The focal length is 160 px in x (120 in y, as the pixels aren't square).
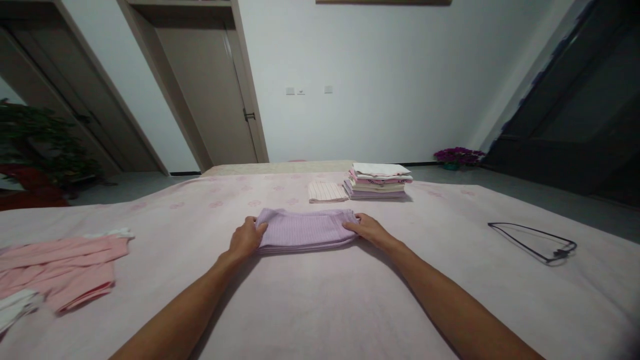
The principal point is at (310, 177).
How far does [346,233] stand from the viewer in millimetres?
403

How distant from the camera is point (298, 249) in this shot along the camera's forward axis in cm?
37.7

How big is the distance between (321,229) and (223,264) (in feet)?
0.78

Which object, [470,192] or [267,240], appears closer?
[267,240]

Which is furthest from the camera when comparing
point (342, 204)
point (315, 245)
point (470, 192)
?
point (470, 192)

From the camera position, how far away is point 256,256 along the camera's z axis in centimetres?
36.3

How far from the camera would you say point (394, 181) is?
0.56 metres

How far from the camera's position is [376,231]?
1.168 ft

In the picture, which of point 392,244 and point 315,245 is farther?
point 315,245

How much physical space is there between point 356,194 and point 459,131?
2323 mm

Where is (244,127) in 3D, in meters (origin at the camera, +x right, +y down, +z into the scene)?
(-0.833, -0.842, 1.981)

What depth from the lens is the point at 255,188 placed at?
73.5 cm

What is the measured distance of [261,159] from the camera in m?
2.18

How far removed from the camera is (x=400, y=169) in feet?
1.93

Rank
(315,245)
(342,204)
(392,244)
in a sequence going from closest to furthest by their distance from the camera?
(392,244), (315,245), (342,204)

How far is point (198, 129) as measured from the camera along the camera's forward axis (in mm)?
1979

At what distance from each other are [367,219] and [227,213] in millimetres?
467

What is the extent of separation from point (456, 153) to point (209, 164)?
11.072ft

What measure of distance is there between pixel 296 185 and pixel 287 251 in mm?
427

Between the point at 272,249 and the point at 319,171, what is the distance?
628 mm

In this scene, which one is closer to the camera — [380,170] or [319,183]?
[380,170]

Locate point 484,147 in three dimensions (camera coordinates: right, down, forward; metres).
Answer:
(2.349, -0.534, 2.093)

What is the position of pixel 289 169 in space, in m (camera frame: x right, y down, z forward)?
(-0.124, -0.071, 0.976)
